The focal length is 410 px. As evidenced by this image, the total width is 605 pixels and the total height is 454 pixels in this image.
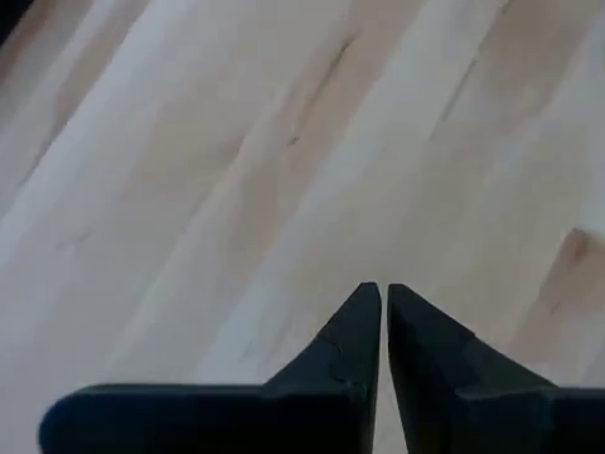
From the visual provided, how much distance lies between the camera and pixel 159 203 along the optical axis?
225mm

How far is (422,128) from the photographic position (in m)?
0.215

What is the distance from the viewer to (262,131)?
223 millimetres

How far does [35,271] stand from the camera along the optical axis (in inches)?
8.95

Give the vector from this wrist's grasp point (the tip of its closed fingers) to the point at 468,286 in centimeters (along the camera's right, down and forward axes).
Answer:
(6.6, 1.1, 9.9)

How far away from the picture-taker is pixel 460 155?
0.696 feet

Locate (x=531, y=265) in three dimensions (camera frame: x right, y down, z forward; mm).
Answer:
(121, 20, 204)

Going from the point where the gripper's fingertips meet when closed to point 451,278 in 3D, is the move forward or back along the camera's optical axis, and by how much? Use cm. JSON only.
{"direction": "forward", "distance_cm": 10.0}

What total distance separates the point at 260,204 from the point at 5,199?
137 mm

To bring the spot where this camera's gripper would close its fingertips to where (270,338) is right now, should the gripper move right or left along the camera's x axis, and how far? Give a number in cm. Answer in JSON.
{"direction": "left", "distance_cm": 3.7}

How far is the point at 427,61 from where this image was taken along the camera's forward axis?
8.58 inches

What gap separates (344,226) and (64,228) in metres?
0.149

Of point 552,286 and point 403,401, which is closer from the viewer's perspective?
point 403,401

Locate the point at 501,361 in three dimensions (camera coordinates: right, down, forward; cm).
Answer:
(3.2, 2.1, 6.2)

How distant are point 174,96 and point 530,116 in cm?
19.3

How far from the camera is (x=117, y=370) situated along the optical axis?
0.720 feet

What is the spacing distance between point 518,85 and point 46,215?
10.40 inches

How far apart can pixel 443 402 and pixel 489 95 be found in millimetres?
199

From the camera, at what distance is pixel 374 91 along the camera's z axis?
0.219 meters

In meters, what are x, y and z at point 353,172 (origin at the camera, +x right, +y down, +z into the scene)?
(0.028, -0.029, 0.217)

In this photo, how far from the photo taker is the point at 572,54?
0.692 ft

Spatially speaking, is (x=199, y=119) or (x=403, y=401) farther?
(x=199, y=119)

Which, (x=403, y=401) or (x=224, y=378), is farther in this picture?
(x=224, y=378)

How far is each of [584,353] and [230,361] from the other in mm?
185

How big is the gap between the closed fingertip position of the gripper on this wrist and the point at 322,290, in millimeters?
107
